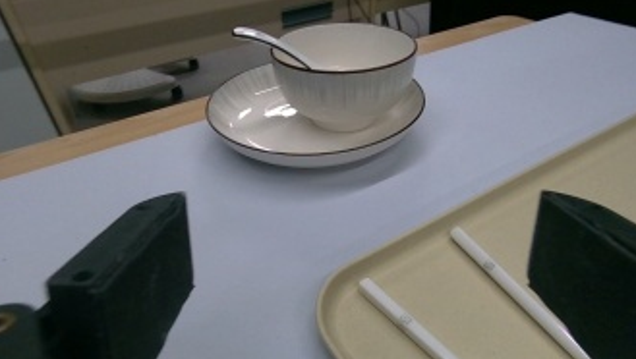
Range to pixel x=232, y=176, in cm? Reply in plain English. Pixel x=232, y=176 appears at a camera distance of 31.9 cm.
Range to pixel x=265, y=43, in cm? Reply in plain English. Pixel x=265, y=43 appears at a camera distance of 32.2 cm.
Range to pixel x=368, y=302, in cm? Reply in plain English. Pixel x=368, y=302 appears at a camera distance of 21.7 cm.
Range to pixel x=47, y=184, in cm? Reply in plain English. Pixel x=47, y=184 appears at a camera distance of 32.4 cm.
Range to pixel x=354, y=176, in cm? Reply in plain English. Pixel x=354, y=176 appears at a camera distance of 31.1 cm.
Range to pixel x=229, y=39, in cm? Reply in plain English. Pixel x=229, y=39 appears at a camera distance of 138.7 cm.
